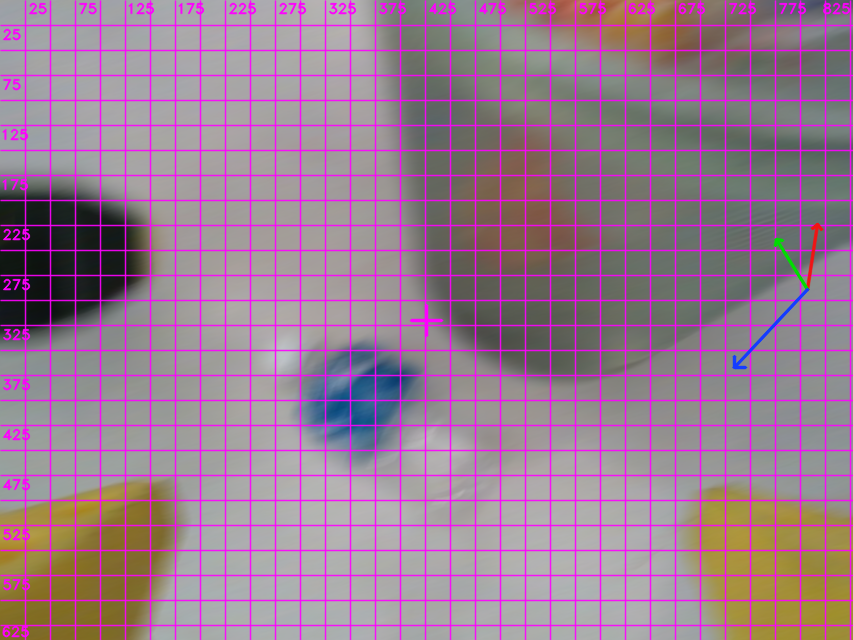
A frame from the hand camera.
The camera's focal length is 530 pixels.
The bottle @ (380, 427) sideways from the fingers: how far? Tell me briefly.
Roughly 2.8 cm to the left.
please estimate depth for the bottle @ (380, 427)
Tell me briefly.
30.4 cm.
